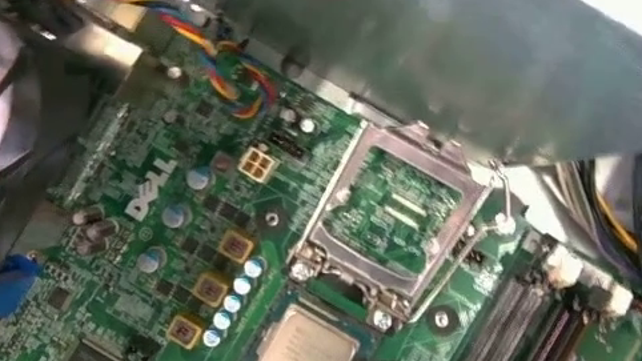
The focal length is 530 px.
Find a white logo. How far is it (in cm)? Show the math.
Pixel: (155, 180)
Opposite edges: (132, 217), (166, 161)
Apparent size = √((166 - 132)² + (217 - 161)²) = 66 px
Real size ≈ 2.5 cm
Distance from the camera = focal length × real size / apparent size = 530 × 2.5 / 66 = 20.1 cm
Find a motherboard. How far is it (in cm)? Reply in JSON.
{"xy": [223, 260], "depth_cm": 20.0}
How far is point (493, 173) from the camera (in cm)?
20.6
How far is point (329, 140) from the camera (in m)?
0.204
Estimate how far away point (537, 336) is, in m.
0.198
